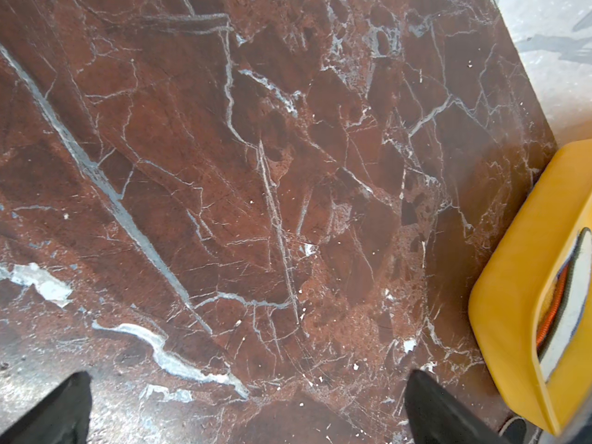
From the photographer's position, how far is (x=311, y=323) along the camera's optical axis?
0.269 metres

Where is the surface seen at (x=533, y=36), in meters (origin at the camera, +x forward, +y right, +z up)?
(0.446, 0.302, 0.226)

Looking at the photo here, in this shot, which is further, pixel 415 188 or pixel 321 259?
pixel 415 188

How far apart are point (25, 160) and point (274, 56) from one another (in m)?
0.171

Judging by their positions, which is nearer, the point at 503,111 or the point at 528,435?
the point at 503,111

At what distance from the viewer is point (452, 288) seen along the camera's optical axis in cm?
39.2

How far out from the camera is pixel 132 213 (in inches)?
6.94

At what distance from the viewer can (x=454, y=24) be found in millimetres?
351

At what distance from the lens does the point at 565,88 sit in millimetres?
489

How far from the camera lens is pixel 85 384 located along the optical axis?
0.085 metres

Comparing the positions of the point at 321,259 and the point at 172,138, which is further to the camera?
the point at 321,259

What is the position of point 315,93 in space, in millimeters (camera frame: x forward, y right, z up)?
(250, 13, 96)

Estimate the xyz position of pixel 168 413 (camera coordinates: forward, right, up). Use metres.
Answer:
(0.201, -0.086, -0.120)

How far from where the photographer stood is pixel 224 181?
0.689 ft

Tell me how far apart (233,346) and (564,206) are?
41.1 cm

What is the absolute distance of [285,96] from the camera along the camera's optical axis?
9.20 inches

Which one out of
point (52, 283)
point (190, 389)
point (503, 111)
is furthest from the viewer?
point (503, 111)

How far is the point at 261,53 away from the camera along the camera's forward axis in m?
0.218

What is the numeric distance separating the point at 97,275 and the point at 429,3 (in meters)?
0.372

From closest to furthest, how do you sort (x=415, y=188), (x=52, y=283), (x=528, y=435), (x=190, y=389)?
(x=52, y=283) → (x=190, y=389) → (x=415, y=188) → (x=528, y=435)

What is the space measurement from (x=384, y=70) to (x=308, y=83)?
90 mm

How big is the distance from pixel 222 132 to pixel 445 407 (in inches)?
7.07

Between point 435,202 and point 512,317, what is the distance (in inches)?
5.15
